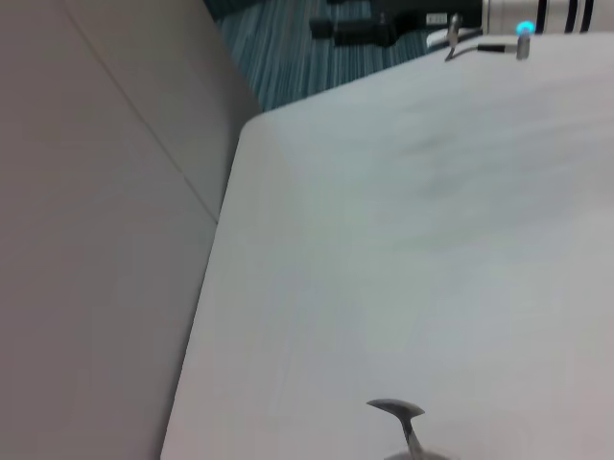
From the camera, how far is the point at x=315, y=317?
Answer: 0.530 metres.
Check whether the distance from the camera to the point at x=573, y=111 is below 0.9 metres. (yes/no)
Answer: Yes.
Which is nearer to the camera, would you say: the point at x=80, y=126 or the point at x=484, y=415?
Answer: The point at x=484, y=415.
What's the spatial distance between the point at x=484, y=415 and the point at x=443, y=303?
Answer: 0.103 metres.
